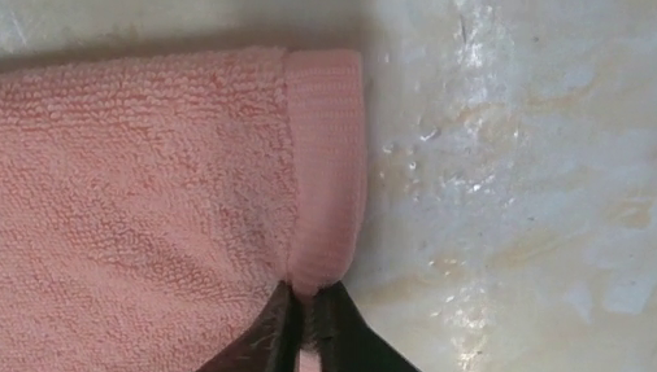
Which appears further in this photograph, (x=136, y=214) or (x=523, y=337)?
(x=523, y=337)

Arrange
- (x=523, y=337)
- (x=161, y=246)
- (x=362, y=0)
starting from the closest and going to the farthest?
1. (x=362, y=0)
2. (x=161, y=246)
3. (x=523, y=337)

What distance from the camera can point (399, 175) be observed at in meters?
0.130

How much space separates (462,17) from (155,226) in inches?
3.22

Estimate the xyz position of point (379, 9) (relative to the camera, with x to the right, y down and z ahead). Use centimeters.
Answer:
(1.0, -3.4, 11.1)

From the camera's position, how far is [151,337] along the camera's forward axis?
0.491 feet

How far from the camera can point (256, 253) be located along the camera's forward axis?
0.135 metres

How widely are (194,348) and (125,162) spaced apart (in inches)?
2.26

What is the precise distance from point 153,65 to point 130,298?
62 mm

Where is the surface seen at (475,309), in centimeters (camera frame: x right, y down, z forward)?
(4.0, 3.3, 15.1)

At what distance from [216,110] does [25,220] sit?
5.6 cm

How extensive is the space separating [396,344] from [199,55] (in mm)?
95

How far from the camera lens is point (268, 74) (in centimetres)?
11.3

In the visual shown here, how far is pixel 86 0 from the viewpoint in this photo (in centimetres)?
11.0

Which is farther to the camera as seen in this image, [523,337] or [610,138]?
[523,337]

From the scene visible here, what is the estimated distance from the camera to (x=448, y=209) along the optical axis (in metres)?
0.134

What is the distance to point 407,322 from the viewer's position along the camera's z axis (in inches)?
6.03

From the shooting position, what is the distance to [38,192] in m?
0.127

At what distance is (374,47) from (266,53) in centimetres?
2.2

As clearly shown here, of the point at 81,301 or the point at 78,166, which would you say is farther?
the point at 81,301

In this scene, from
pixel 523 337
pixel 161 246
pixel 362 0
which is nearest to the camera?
pixel 362 0

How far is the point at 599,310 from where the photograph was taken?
0.494 ft

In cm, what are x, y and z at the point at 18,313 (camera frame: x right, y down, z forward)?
(-8.2, 3.4, 14.6)
